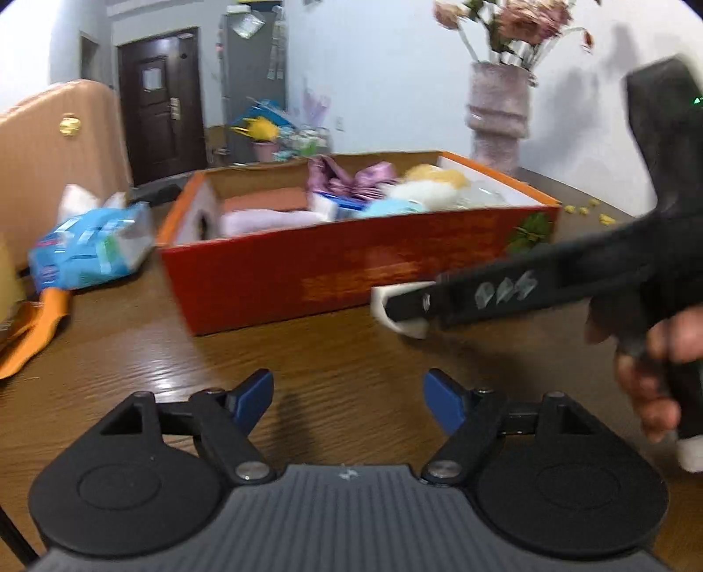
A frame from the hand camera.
Need depth of the blue tissue pack @ <88, 247> from the camera. Answer in cm. Leave out the unit.
24.5
Is it the case that the pink vase @ <501, 119> lies farther from the camera than the box @ <352, 264>?
yes
In terms of depth, which comes first from the camera: the surface at <389, 281> or the surface at <533, 366>?
surface at <533, 366>
Say the depth of the surface at <404, 358>. Answer in cm. Leave out the unit.
19.7
What's the camera depth reading for the surface at <304, 369> in cm? Leave out the unit.
18.9
How far from the camera would you say the surface at <245, 406> is in cm? Leave out the unit.
10.5
